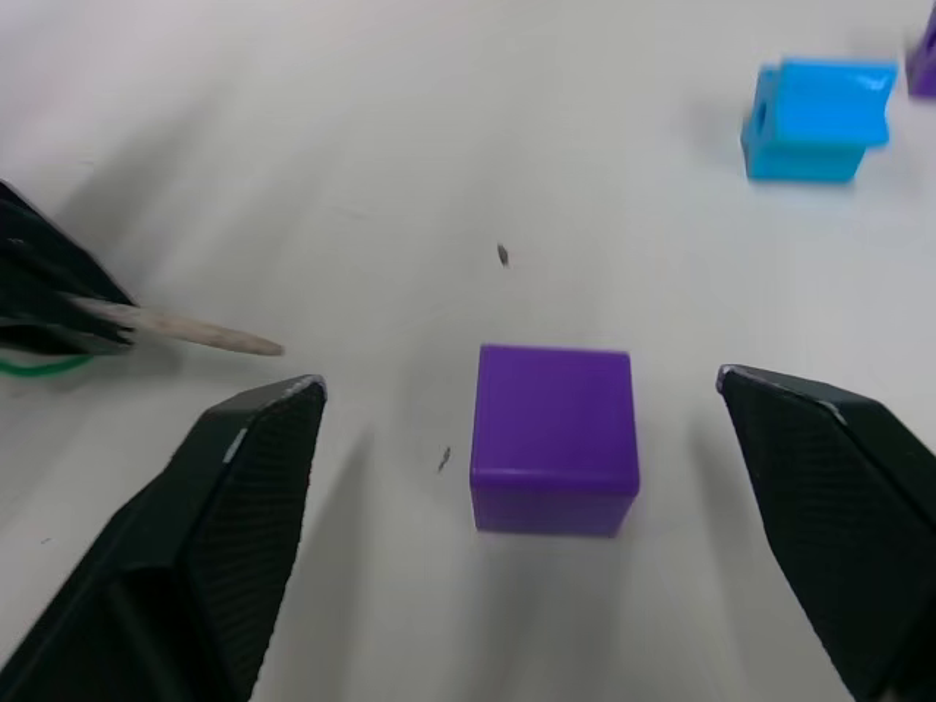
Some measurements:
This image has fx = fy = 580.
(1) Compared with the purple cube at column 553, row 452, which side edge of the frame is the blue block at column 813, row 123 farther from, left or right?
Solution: Left
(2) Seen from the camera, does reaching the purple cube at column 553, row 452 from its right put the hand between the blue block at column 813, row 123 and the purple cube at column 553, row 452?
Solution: Yes
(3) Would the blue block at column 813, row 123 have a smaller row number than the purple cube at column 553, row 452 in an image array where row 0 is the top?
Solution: Yes
